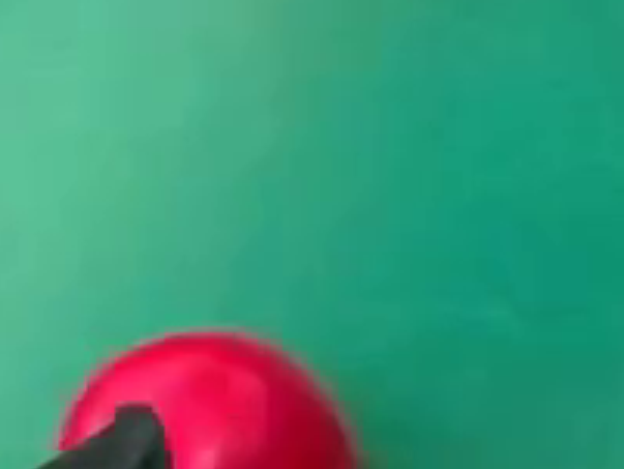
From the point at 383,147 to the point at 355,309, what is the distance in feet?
0.172

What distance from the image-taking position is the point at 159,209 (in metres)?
0.305

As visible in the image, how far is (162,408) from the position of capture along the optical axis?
0.654 ft

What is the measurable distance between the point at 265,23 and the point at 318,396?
0.161m

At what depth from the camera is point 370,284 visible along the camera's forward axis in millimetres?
266

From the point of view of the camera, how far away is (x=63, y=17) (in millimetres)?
373

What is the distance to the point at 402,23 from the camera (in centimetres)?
31.4

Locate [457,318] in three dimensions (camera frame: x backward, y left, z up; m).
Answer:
(-0.252, -0.037, -0.021)

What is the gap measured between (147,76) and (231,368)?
16.2cm

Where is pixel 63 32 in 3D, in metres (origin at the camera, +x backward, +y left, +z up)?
(-0.368, 0.090, 0.073)

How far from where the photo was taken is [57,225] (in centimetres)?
31.7

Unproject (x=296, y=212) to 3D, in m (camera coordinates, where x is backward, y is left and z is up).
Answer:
(-0.287, 0.004, 0.006)

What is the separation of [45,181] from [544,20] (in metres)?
0.165

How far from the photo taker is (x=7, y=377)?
0.953 feet

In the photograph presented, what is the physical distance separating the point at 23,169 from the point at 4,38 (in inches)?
2.75

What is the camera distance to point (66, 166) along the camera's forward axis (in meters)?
0.329

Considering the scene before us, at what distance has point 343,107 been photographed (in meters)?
0.303
